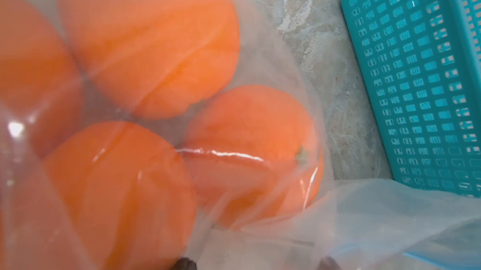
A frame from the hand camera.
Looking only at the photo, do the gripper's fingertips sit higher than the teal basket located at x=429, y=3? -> No.
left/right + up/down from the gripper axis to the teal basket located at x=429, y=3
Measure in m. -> You'd move 0.138m right and 0.079m up.
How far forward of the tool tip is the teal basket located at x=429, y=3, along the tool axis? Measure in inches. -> Approximately 6.1in.
